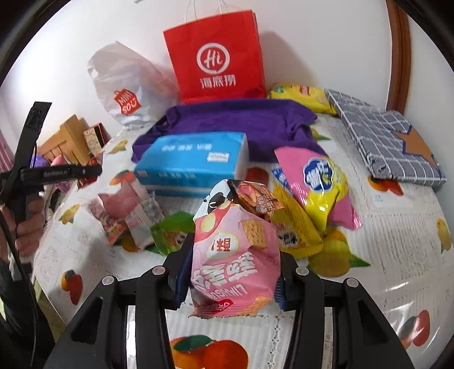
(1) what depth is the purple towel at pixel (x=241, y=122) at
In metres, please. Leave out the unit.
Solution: 0.377
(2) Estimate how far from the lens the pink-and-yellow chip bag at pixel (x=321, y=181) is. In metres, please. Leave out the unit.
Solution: 0.160
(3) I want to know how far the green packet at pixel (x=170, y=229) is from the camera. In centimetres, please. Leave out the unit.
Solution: 14.7
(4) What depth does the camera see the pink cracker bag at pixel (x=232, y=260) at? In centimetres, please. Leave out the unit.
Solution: 7.3
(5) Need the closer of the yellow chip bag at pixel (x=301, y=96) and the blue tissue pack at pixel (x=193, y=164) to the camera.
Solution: blue tissue pack
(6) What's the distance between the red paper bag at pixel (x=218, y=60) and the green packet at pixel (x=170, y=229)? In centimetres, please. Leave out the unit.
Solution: 40.0
